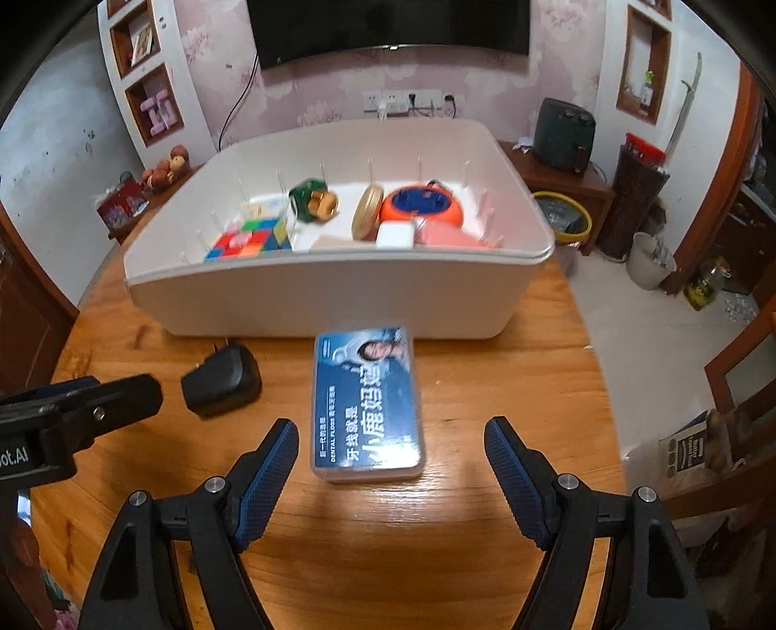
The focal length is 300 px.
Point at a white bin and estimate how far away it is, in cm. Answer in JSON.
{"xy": [315, 301], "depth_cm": 16.8}
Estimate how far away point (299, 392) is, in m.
0.19
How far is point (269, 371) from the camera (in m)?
0.20
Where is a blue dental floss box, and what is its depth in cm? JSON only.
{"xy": [368, 402], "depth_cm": 14.9}
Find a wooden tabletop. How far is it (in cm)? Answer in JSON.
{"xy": [509, 378], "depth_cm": 18.8}
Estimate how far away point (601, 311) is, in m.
0.98
